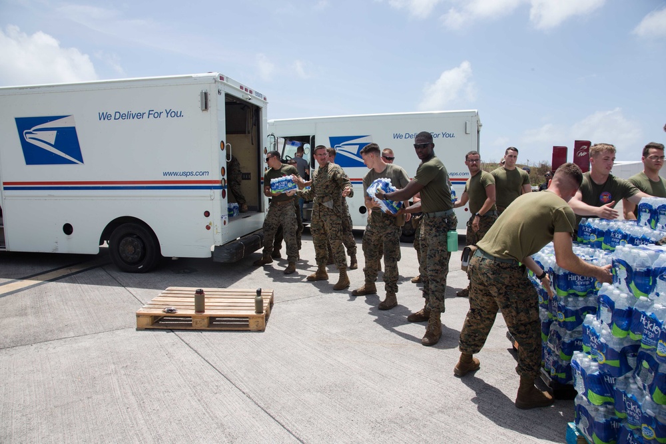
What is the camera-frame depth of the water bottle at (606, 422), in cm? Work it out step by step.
Edges: (607, 405), (607, 443)
Actual size parallel to the image plane ~ 21.6 cm
Apparent size = 443 - 405 = 38 px
Focal length ~ 420 px
Depth = focal length * actual size / apparent size = 420 * 21.6 / 38 = 238.7 cm
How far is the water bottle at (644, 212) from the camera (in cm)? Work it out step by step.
Edges: (646, 198), (644, 226)
Actual size parallel to the image plane ~ 23.3 cm
Apparent size = sqrt((646 - 644)**2 + (226 - 198)**2) = 28 px
Depth = focal length * actual size / apparent size = 420 * 23.3 / 28 = 349.5 cm
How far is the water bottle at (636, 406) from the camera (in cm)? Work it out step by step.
Edges: (636, 383), (630, 428)
Actual size parallel to the image plane ~ 23.7 cm
Apparent size = sqrt((636 - 630)**2 + (428 - 383)**2) = 45 px
Depth = focal length * actual size / apparent size = 420 * 23.7 / 45 = 221.2 cm
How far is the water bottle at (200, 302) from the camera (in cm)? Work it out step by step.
Edges: (199, 288), (199, 313)
Actual size parallel to the image plane ~ 26.7 cm
Apparent size = 313 - 288 = 25 px
Depth = focal length * actual size / apparent size = 420 * 26.7 / 25 = 448.6 cm
